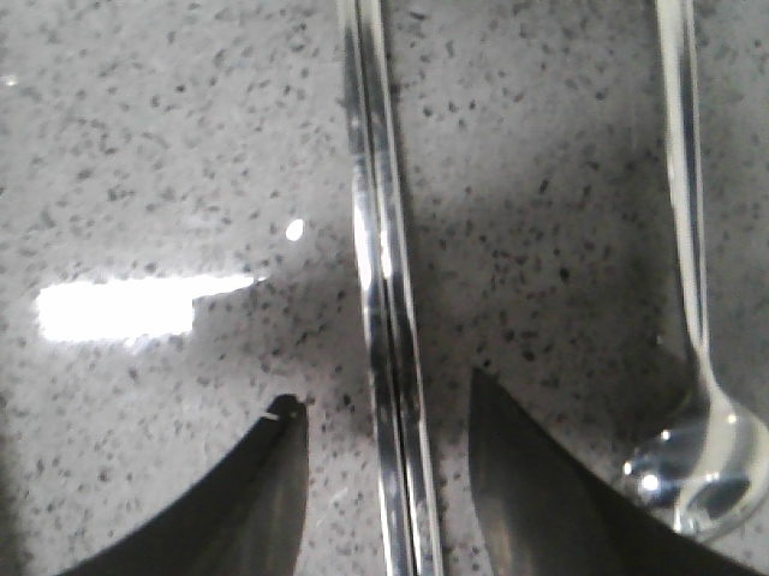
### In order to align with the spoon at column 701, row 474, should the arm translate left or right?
Right

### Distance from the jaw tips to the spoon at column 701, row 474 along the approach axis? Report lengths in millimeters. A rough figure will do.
Approx. 21 mm

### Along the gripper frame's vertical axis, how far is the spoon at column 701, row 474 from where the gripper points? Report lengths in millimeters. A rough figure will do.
25 mm down

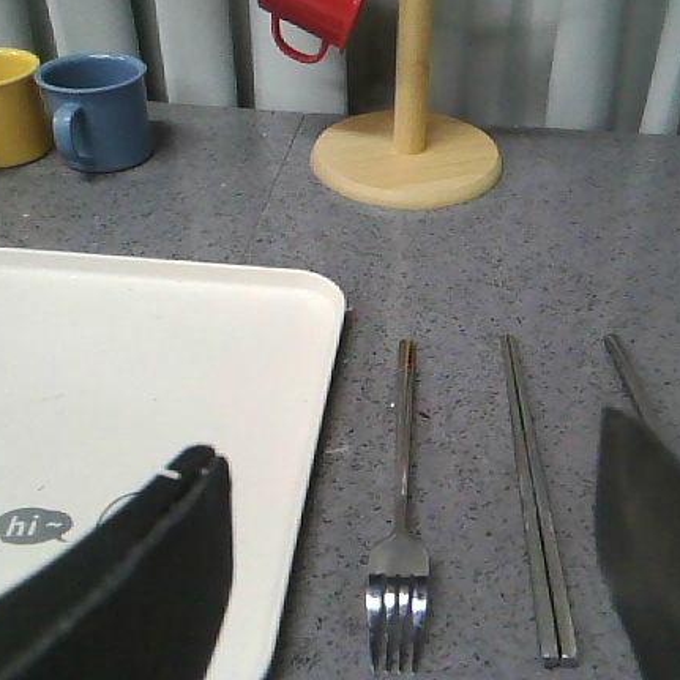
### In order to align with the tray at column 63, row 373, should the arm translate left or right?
Left

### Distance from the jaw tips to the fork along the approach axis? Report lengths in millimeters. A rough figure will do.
Approx. 161 mm

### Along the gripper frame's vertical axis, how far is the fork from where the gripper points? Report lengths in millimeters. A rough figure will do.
148 mm down

